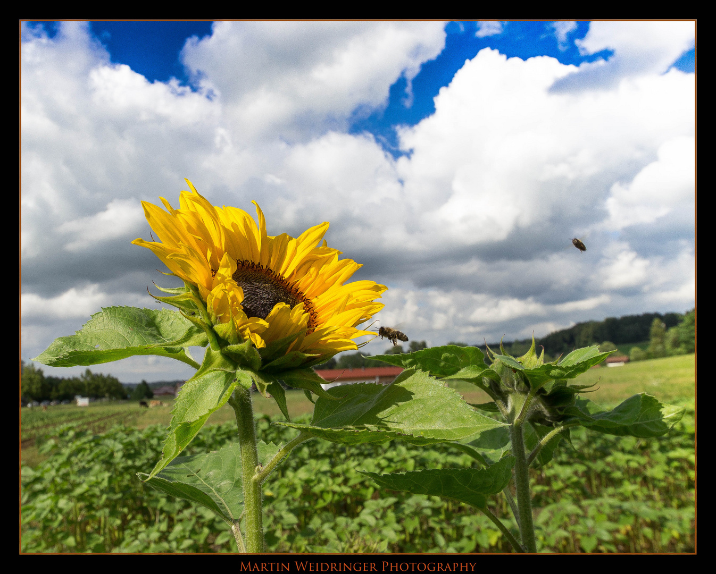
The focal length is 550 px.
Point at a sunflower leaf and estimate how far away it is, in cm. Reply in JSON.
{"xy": [395, 414], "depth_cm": 25.5}
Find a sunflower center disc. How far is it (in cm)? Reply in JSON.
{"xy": [263, 292], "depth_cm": 30.6}
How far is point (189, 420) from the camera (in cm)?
23.8
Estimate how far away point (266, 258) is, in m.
0.323
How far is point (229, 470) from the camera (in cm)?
34.8
